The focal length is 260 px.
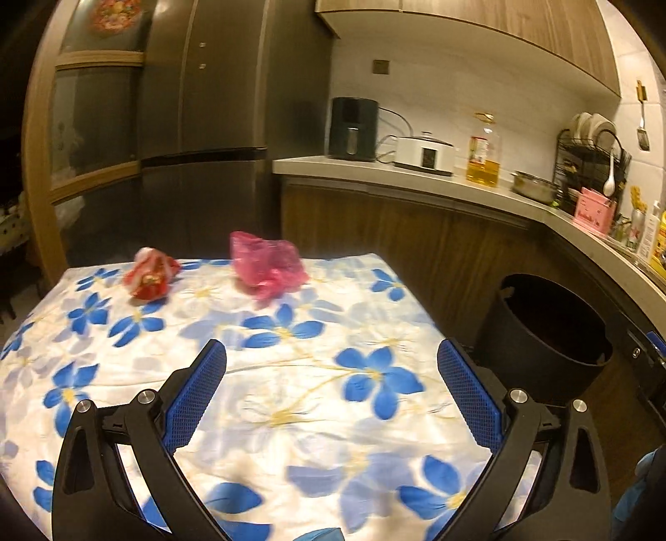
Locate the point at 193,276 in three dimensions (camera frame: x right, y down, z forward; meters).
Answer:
(-0.238, 0.008, 0.400)

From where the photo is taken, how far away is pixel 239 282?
39.4cm

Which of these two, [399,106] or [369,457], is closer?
[369,457]

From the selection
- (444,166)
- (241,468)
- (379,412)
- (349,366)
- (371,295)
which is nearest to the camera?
(241,468)

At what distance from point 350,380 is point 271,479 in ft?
0.423

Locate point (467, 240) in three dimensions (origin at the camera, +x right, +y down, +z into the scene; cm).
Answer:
(46.5, -10.7, 78.7)

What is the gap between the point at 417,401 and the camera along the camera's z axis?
231 mm

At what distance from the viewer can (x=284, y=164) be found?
0.841m

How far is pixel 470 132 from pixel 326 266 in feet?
3.749

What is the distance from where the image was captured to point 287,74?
0.747m

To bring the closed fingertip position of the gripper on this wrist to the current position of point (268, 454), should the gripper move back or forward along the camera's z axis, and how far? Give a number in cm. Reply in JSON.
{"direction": "forward", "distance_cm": 3.9}

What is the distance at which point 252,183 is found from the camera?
785 mm

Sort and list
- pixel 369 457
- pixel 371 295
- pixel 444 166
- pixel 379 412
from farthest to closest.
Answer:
pixel 444 166
pixel 371 295
pixel 379 412
pixel 369 457

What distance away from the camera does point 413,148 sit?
35.97 inches

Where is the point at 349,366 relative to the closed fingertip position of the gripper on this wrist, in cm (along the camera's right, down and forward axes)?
(2.0, 6.8, 13.6)

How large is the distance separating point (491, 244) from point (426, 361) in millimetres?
676

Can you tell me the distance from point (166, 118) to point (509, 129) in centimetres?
163.2

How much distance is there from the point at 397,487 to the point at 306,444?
0.285ft

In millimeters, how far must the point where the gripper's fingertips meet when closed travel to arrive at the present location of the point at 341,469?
130

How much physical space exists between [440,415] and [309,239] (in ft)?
2.699

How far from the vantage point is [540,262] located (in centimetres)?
67.4

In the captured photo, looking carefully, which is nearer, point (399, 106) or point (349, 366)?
point (349, 366)

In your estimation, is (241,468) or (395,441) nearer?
(241,468)

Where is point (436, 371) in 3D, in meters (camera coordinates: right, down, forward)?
(0.127, 0.120, 0.275)

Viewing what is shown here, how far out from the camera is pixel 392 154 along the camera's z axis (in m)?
1.157

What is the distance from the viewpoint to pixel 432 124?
108.6 centimetres

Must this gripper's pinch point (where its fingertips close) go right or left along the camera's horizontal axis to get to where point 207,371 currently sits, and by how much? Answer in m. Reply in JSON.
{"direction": "left", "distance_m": 0.048}
